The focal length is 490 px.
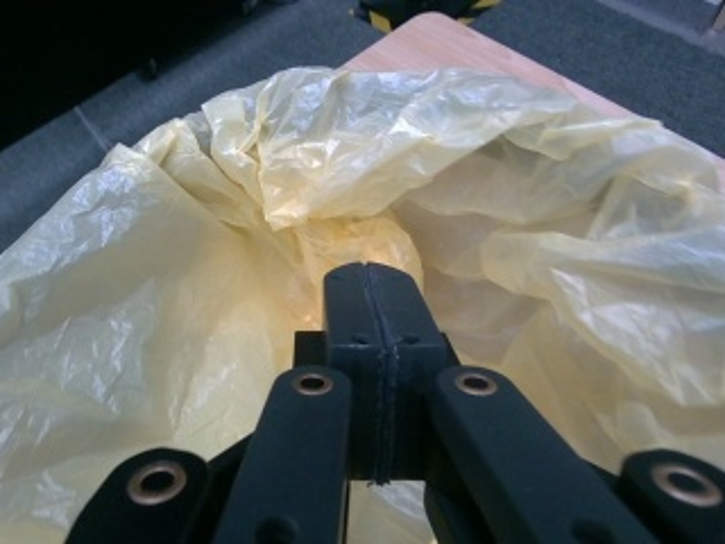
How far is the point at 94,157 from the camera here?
1.381m

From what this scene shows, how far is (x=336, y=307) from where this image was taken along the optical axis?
9.8cm

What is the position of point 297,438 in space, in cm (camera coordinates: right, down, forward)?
(-0.8, 2.1, 6.2)

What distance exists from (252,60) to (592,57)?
985 millimetres

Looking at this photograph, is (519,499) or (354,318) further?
(354,318)

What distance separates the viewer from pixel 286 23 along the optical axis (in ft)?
5.254

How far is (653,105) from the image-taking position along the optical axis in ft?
4.239

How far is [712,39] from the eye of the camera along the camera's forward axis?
138.4 centimetres

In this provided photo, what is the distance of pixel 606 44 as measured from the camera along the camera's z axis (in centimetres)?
141.6

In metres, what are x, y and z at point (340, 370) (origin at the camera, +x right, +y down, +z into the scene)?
(-0.004, 0.017, 0.084)

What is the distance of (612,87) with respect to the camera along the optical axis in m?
1.335

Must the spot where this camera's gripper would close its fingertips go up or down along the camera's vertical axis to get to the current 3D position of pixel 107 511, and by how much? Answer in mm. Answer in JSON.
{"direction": "down", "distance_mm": 19}

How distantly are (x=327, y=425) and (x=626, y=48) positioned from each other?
64.73 inches

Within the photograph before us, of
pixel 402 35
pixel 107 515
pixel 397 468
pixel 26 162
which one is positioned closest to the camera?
pixel 107 515

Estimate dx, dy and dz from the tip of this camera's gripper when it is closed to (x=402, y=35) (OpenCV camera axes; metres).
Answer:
(0.045, -0.279, 0.457)

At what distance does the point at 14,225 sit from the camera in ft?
4.196

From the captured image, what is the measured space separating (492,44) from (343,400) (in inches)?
22.22

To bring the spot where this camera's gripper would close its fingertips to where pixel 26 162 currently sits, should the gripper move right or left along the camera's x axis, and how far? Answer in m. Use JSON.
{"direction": "left", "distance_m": 1.016}

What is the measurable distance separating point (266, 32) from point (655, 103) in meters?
1.147

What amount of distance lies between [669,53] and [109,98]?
1624mm

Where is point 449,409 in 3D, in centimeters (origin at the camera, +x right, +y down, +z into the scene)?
(1.2, 1.9, 6.9)

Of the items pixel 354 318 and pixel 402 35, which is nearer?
pixel 354 318

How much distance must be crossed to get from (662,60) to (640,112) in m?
0.206

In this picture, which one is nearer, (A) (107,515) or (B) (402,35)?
(A) (107,515)

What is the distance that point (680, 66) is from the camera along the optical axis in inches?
52.99

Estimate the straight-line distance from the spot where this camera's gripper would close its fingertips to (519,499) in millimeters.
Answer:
65

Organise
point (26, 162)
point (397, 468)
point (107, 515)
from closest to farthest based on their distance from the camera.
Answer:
1. point (107, 515)
2. point (397, 468)
3. point (26, 162)
